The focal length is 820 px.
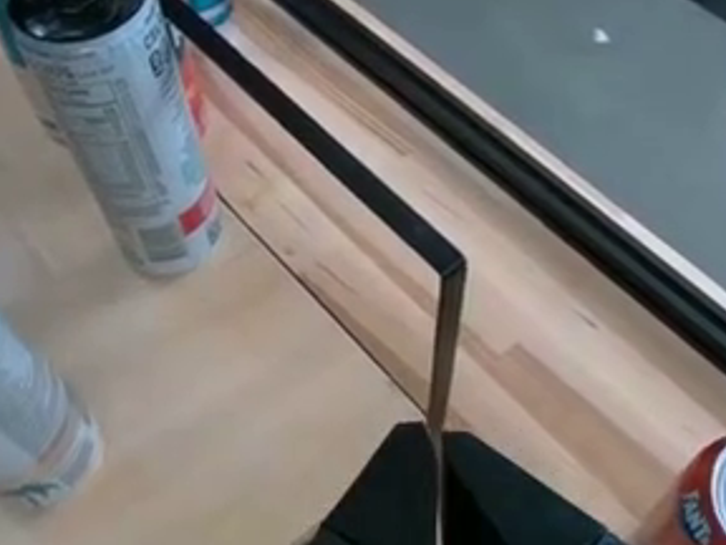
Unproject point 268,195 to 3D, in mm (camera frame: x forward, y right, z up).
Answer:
(533, -61, 49)

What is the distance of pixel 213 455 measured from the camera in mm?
385

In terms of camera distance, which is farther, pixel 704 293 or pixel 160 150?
pixel 704 293

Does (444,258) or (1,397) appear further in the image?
(1,397)

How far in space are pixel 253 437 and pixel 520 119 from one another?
1.41 m

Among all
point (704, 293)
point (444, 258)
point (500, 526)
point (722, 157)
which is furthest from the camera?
point (722, 157)

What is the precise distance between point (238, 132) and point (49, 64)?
0.24 m

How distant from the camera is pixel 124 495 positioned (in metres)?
0.38

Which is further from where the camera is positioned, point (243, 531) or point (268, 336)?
point (268, 336)

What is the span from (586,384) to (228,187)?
258 millimetres

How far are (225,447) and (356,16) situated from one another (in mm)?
347

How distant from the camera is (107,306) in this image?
1.426 ft

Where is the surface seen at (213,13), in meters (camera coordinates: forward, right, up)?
(0.609, -0.109, 0.188)

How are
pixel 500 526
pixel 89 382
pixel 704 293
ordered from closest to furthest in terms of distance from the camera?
1. pixel 500 526
2. pixel 89 382
3. pixel 704 293

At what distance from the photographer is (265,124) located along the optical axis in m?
0.57

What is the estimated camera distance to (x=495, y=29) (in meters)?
1.87

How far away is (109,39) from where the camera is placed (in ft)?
1.04

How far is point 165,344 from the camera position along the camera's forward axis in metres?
0.42

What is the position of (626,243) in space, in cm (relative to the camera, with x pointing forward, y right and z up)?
(48.6, 15.7, 1.7)

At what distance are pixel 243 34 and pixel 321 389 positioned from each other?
0.33 m

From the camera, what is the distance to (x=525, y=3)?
191.4 cm

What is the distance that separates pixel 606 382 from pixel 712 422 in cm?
5.9

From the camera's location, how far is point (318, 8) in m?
0.61
